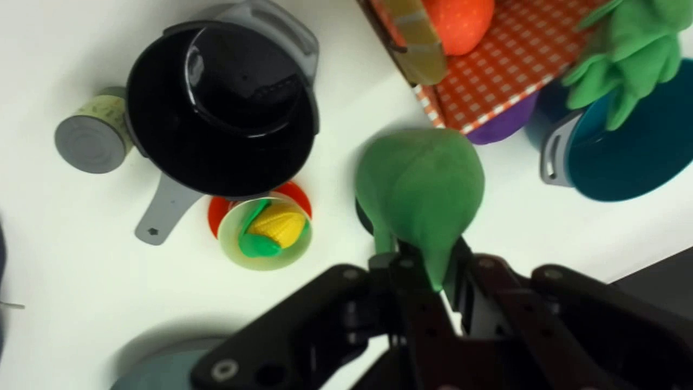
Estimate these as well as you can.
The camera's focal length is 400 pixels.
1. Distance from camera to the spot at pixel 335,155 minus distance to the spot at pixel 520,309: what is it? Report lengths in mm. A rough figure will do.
259mm
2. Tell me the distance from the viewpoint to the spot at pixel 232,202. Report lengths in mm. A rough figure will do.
337mm
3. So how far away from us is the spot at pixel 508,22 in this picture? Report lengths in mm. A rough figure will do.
270mm
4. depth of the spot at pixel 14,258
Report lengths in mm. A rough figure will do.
378mm
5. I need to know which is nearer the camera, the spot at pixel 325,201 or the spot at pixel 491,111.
the spot at pixel 491,111
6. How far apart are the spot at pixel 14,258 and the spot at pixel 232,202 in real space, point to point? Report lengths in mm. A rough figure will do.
229mm
